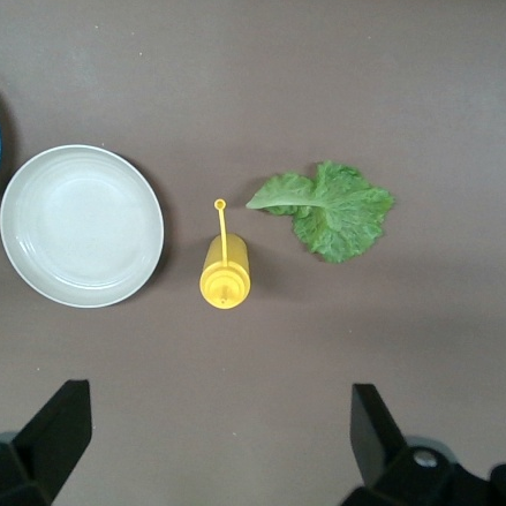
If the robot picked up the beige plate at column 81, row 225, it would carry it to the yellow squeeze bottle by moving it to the right in the frame.
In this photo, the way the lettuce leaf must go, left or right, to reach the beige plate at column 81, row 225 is left.
